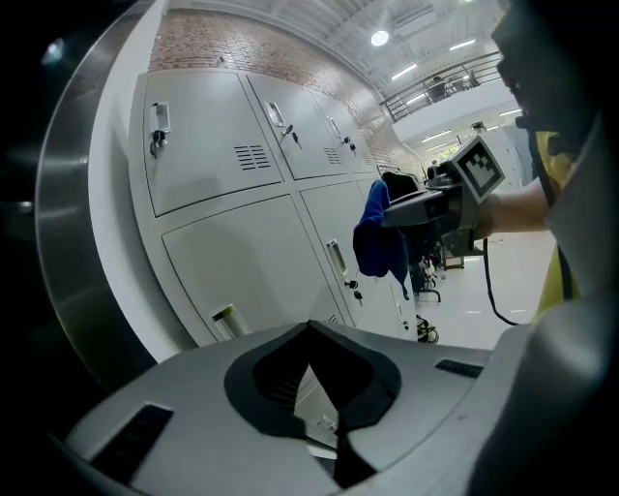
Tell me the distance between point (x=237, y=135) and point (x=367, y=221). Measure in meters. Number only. 0.322
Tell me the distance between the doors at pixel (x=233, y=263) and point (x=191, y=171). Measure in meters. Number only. 0.179
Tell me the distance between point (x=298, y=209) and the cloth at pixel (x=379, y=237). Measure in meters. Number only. 0.197
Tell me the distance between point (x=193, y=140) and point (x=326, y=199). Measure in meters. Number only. 0.336
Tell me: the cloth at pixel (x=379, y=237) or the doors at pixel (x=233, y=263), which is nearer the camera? cloth
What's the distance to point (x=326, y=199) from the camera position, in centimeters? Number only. 39.0
